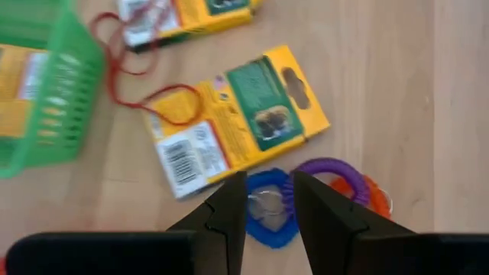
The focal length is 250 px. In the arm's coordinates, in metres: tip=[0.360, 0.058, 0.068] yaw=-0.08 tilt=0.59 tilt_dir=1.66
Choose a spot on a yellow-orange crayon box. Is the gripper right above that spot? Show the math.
Yellow-orange crayon box: at (262, 117)
Going straight down, the gripper lands at: (271, 185)
Error right in the image ≈ -0.005 m
Error up in the image ≈ 0.045 m
Image right, in the arm's axes = (cos(yaw), sin(yaw)) = (cos(-0.08), sin(-0.08)) = (0.997, -0.080)
Image up, in the arm's axes = (-sin(yaw), cos(yaw)) = (0.080, 0.997)
Move = error right × image right + error up × image up = -0.005 × (0.997, -0.080) + 0.045 × (0.080, 0.997) = (-0.001, 0.045) m
New position = tip + move = (0.360, 0.058) + (-0.001, 0.045) = (0.359, 0.103) m
Distance to move = √((-0.001)² + 0.045²) = 0.045 m
Lined up (within 0.02 m)? 0.045 ≥ 0.02, so no
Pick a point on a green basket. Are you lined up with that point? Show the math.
Green basket: at (41, 25)
Going straight down, the gripper lands at: (271, 185)
Error right in the image ≈ -0.155 m
Error up in the image ≈ 0.108 m
Image right, in the arm's axes = (cos(yaw), sin(yaw)) = (cos(-0.08), sin(-0.08)) = (0.997, -0.080)
Image up, in the arm's axes = (-sin(yaw), cos(yaw)) = (0.080, 0.997)
Move = error right × image right + error up × image up = -0.155 × (0.997, -0.080) + 0.108 × (0.080, 0.997) = (-0.146, 0.120) m
New position = tip + move = (0.360, 0.058) + (-0.146, 0.120) = (0.214, 0.178) m
Distance to move = √((-0.146)² + 0.120²) = 0.189 m
Lined up (within 0.02 m)? 0.189 ≥ 0.02, so no
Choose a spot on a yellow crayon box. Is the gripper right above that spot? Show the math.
Yellow crayon box: at (23, 60)
Going straight down, the gripper lands at: (271, 185)
Error right in the image ≈ -0.186 m
Error up in the image ≈ 0.093 m
Image right, in the arm's axes = (cos(yaw), sin(yaw)) = (cos(-0.08), sin(-0.08)) = (0.997, -0.080)
Image up, in the arm's axes = (-sin(yaw), cos(yaw)) = (0.080, 0.997)
Move = error right × image right + error up × image up = -0.186 × (0.997, -0.080) + 0.093 × (0.080, 0.997) = (-0.178, 0.108) m
New position = tip + move = (0.360, 0.058) + (-0.178, 0.108) = (0.182, 0.166) m
Distance to move = √((-0.178)² + 0.108²) = 0.208 m
Lined up (within 0.02 m)? 0.208 ≥ 0.02, so no
